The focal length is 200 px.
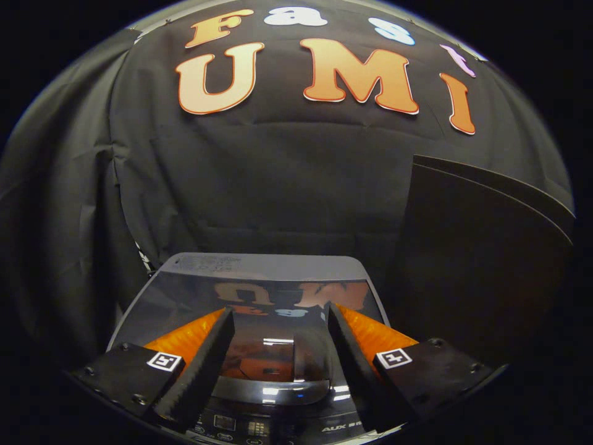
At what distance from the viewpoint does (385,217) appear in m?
0.64

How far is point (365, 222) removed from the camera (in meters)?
0.65

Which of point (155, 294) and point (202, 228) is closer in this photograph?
point (155, 294)

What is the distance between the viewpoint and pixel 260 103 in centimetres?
49.8

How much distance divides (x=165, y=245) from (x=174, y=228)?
0.313 ft

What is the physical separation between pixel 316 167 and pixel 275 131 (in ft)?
0.57

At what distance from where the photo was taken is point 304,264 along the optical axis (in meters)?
0.38

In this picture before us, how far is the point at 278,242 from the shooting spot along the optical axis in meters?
0.70

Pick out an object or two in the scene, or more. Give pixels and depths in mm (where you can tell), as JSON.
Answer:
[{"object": "tall dark flat panel", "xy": [474, 247]}, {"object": "small grey top-loading washing machine", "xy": [172, 290]}, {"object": "black cloth wall", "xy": [264, 179], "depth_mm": 606}]

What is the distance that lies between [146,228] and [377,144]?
898mm

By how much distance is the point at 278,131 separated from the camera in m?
0.54

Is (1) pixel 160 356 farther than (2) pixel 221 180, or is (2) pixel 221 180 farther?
(2) pixel 221 180

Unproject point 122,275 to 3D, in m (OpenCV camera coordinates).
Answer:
(-0.725, 0.247, 0.586)

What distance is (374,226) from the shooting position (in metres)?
0.66

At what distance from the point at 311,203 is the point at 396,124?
0.41 meters

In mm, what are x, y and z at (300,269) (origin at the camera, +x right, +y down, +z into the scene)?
(8, 100, 364)

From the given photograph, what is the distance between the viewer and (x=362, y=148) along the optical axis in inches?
21.59

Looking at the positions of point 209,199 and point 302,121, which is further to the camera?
point 209,199
